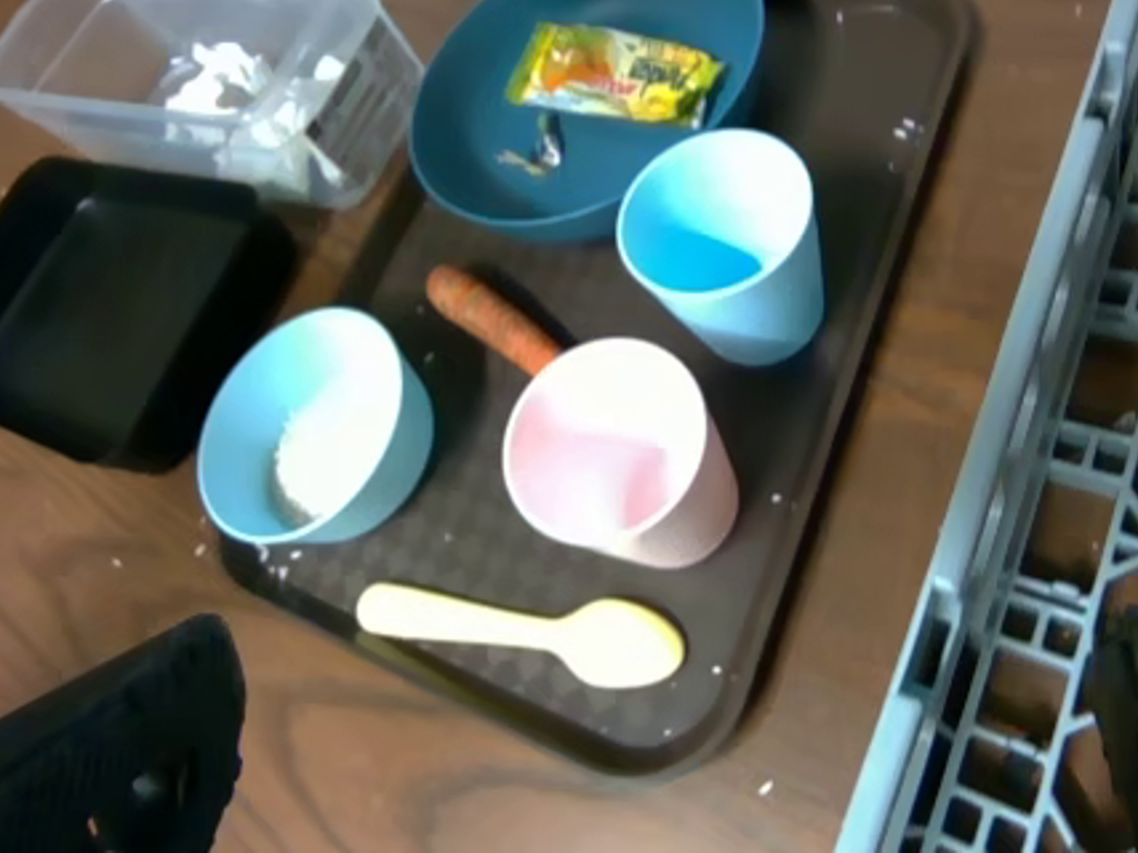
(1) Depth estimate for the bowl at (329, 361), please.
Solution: 44.8 cm
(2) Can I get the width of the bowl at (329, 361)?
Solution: 11.6 cm
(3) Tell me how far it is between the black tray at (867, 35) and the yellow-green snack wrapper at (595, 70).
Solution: 14.5 cm
